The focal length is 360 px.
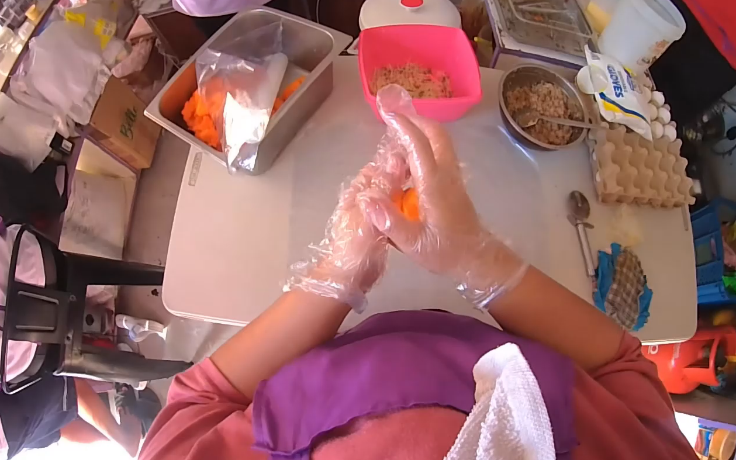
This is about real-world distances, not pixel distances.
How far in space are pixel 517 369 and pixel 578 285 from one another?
0.569 meters

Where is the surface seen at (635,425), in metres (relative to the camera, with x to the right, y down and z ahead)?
(0.185, 0.127, 0.165)

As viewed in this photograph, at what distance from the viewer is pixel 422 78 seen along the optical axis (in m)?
0.706

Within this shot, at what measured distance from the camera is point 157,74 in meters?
1.456

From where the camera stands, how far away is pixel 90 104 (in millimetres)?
988

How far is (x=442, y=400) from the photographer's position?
177 millimetres

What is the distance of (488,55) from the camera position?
0.849m

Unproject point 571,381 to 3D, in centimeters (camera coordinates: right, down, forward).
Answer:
(15.3, 10.9, 21.8)

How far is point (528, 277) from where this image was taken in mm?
292

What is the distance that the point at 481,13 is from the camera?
97.5 centimetres

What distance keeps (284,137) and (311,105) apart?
0.092 m

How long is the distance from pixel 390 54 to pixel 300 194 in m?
0.353

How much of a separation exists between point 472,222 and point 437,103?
430 mm

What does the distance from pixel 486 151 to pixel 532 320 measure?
0.495 meters

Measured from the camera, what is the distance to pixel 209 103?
560mm

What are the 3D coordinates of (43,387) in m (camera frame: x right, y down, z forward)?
(-0.951, 0.444, 0.642)

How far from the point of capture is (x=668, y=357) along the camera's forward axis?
89.1cm
